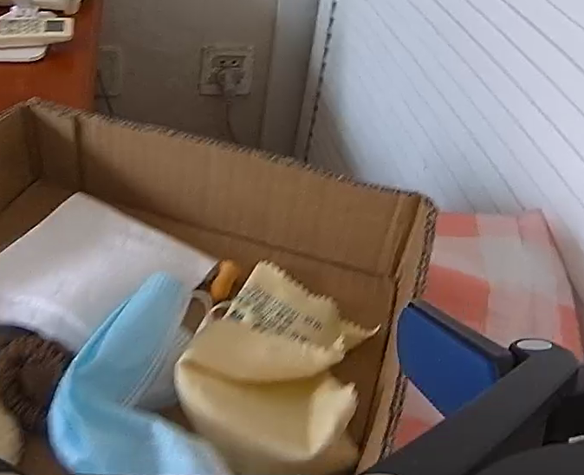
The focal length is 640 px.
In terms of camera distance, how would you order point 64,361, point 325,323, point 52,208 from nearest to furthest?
1. point 64,361
2. point 325,323
3. point 52,208

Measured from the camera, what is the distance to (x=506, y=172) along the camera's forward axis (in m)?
0.518

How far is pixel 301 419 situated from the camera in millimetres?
275

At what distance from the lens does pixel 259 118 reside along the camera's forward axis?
1.090 metres

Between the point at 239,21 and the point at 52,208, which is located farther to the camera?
the point at 239,21

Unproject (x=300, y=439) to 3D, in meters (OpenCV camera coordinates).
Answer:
(0.005, 0.084, 0.263)

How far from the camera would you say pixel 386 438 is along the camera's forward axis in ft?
0.761

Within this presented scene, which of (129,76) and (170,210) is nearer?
(170,210)

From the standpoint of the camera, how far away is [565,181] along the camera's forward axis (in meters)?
0.439

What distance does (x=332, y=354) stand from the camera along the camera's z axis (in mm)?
306

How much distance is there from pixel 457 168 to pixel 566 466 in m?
0.557

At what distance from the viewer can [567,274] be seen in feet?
1.441

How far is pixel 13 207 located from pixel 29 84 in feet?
0.937

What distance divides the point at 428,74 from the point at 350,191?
335 mm

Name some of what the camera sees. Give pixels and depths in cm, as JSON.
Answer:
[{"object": "blue face mask", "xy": [120, 383], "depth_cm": 25.1}, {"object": "white cloth", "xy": [94, 262], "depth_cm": 32.4}, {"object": "dark brown scrunchie", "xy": [24, 374], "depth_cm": 26.3}, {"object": "pale yellow cloth", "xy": [267, 383], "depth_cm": 28.8}, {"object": "cardboard box", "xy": [249, 179], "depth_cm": 36.3}]

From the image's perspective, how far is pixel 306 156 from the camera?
1.082 m

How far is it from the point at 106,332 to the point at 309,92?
814 millimetres

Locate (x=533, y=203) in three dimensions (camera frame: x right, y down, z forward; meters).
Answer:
(0.188, -0.022, 0.480)
